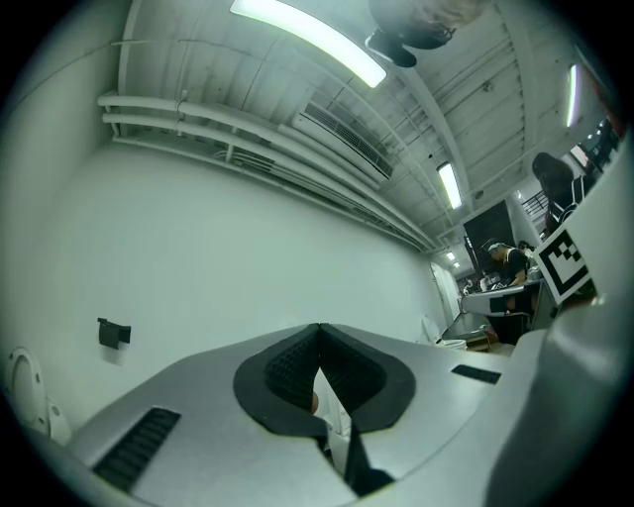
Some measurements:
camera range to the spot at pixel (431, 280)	3516 mm
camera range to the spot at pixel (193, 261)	835 mm
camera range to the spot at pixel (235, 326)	828 mm
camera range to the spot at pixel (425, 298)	2755 mm
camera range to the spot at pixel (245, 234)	1145 mm
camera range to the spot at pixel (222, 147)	1345 mm
